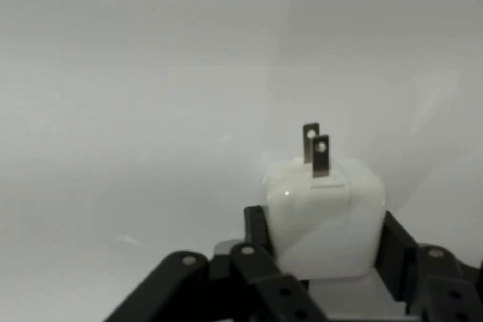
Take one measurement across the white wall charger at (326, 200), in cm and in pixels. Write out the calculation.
Actual size ≈ 4.5 cm
Edges: (265, 203), (385, 198)
Size in the image = sqrt((385 - 265)^2 + (203 - 198)^2) = 120 px
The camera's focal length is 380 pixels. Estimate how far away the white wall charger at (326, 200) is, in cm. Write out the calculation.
Distance from the camera = focal length * actual size / size in the image = 380 * 4.5 / 120 = 14.2 cm
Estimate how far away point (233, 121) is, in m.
0.173
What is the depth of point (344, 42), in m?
0.171
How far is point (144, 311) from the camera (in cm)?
9.4
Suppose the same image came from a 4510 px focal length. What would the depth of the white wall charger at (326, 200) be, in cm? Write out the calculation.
Distance from the camera = focal length * actual size / size in the image = 4510 * 4.5 / 120 = 169.1 cm
